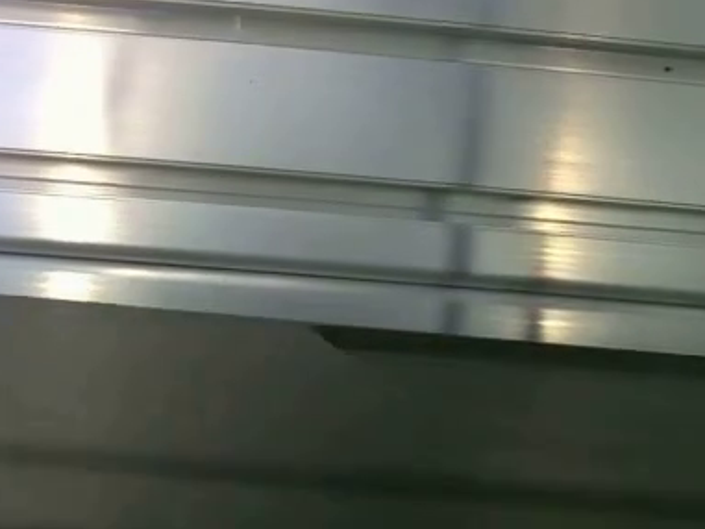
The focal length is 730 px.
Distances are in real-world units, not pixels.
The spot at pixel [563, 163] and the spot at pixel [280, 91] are 8.1 centimetres apart.
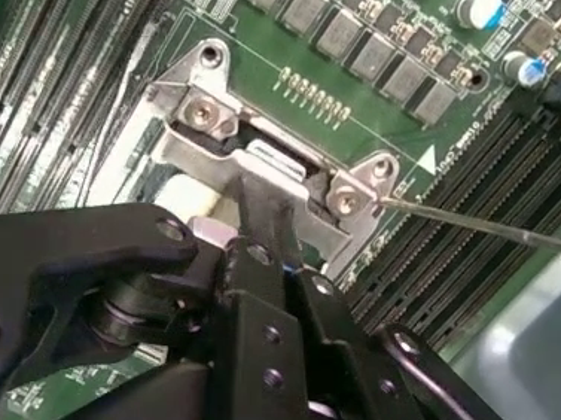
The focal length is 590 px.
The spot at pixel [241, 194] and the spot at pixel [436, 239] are 6.3 centimetres apart.
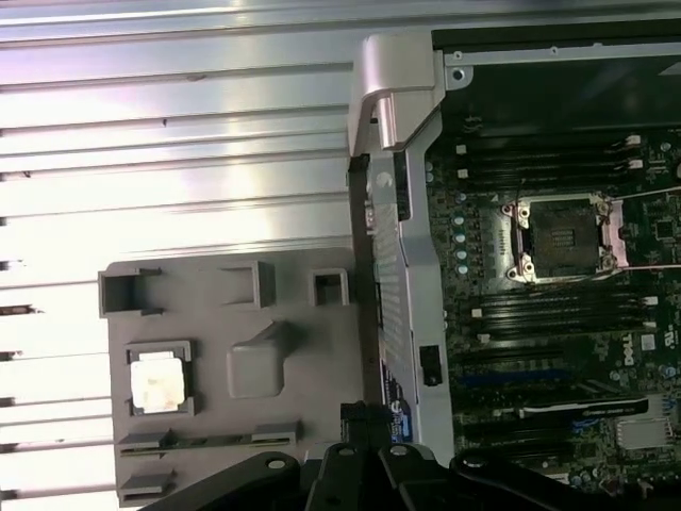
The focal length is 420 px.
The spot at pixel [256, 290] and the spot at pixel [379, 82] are 18.4 centimetres apart.
